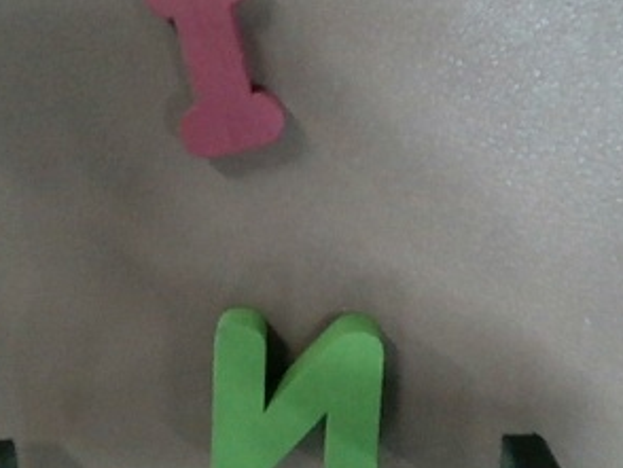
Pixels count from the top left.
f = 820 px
Q1. please estimate depth for the spot at pixel <255, 348>
Measure in centimetres.
A1. I'd say 14.3 cm.

Q2. What distance separates the spot at pixel <179, 403> from the camera (centimetres)?
A2. Close to 15.3 cm.

Q3. Between the spot at pixel <179, 403> and the spot at pixel <388, 464>, what's the distance (centimetres)?
A3. roughly 4.0 cm

Q4. Work out how far the spot at pixel <255, 348> is from the spot at pixel <314, 414>. Measure in centimetres.
A4. Estimated: 1.6 cm.

